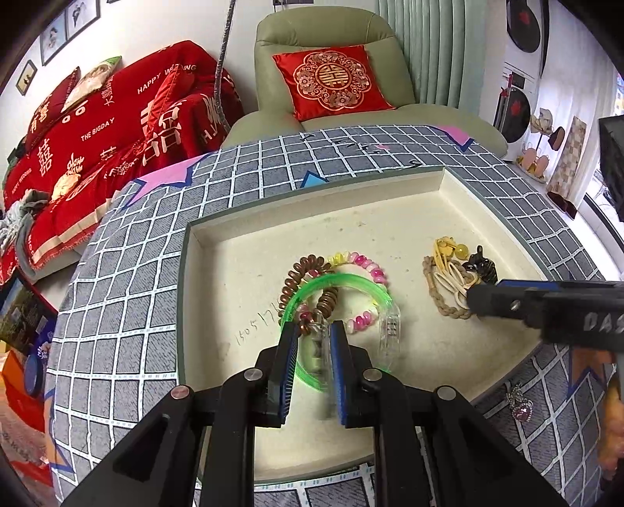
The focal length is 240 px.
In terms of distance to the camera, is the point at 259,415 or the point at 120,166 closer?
the point at 259,415

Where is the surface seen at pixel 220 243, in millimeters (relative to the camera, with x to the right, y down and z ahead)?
(-92, -23, 220)

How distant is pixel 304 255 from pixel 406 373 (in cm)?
12.4

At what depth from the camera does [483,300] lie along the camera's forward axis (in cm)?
12.0

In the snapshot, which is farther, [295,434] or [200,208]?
[200,208]

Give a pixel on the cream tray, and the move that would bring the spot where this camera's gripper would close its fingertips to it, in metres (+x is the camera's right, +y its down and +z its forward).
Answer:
(390, 230), offset (0.071, -0.069, 0.085)

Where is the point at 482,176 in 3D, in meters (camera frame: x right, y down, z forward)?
(0.264, -0.143, 0.292)

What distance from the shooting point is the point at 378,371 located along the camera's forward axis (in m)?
0.078

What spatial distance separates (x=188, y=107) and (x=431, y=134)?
0.708m

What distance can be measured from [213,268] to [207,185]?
16.4 centimetres

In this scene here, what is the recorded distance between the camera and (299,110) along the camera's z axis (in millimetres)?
784

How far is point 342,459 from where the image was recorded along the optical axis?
0.107 meters

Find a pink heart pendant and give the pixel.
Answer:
[523, 407]

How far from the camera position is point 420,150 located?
334 mm

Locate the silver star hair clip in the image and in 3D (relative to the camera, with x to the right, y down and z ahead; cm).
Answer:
(318, 351), at (0.2, 5.3, 14.5)

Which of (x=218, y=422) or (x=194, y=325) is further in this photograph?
(x=194, y=325)

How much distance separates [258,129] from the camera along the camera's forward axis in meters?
0.583

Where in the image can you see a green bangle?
(343, 279)

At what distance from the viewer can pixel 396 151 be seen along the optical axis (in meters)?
0.331

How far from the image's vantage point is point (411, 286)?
17.6cm

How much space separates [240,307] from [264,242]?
6.8 cm
